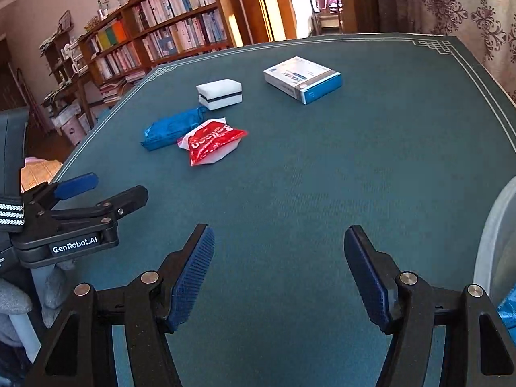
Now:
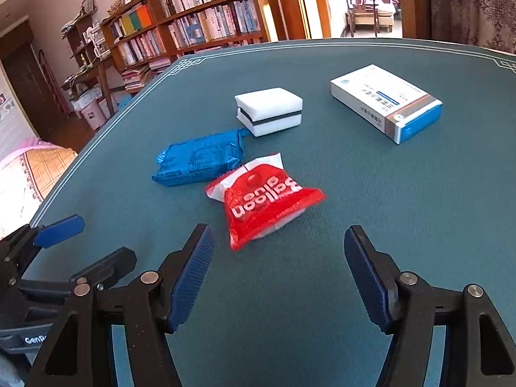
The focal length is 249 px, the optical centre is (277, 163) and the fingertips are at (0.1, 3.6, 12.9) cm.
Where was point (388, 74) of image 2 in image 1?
[306, 61]
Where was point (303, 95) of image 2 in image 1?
[244, 82]
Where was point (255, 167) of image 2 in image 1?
[207, 124]
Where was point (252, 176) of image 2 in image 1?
[205, 129]
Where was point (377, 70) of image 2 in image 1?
[299, 59]
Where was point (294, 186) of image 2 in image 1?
[228, 128]
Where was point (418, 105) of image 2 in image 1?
[320, 77]
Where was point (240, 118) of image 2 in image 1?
[200, 101]
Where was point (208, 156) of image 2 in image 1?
[178, 124]
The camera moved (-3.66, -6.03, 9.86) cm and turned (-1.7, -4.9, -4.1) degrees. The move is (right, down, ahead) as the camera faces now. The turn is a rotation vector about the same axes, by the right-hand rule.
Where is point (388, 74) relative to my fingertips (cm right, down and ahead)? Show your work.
In image 1: (306, 61)
Lens distortion: too large to triangulate
Estimated depth ≈ 23.2 cm
Right of the camera ≈ 11.8 cm
Down from the camera ≈ -9.4 cm
Offset = (right, down, depth) - fingertips = (11.8, -9.4, 23.2) - (0.1, 3.6, 12.9) = (11.7, -13.0, 10.3) cm
Between the fingers? no
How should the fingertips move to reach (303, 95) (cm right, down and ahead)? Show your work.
In image 1: (244, 82)
Lens distortion: too large to triangulate
Estimated depth ≈ 27.8 cm
Right of the camera ≈ 3.0 cm
Down from the camera ≈ -7.8 cm
Offset = (right, down, depth) - fingertips = (3.0, -7.8, 27.8) - (0.1, 3.6, 12.9) = (2.9, -11.4, 14.9) cm
Between the fingers? no
